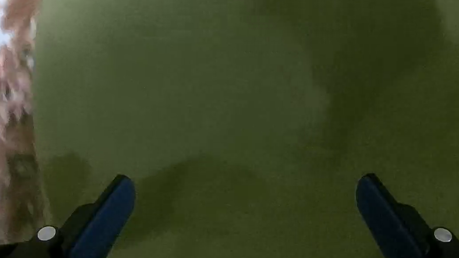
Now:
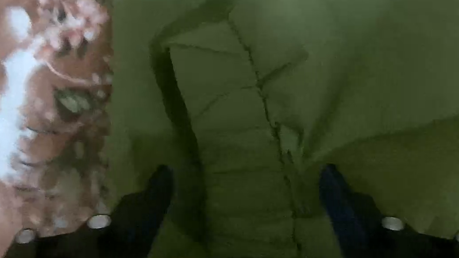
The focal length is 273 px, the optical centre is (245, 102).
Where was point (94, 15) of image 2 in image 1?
[29, 89]
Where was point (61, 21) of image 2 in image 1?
[7, 97]
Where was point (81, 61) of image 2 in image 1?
[24, 132]
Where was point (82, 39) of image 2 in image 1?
[23, 112]
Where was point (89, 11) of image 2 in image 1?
[26, 86]
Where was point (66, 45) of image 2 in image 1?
[13, 119]
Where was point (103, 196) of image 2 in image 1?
hidden
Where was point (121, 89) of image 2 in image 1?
[47, 153]
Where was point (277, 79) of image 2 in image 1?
moved
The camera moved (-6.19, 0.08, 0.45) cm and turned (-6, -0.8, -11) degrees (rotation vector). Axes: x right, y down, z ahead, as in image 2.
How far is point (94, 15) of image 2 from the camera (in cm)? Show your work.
In image 1: (29, 89)
Lens distortion: too large to triangulate
Estimated depth: about 17.4 cm
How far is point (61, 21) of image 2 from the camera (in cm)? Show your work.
In image 1: (7, 97)
Lens distortion: too large to triangulate
Estimated depth: about 17.1 cm
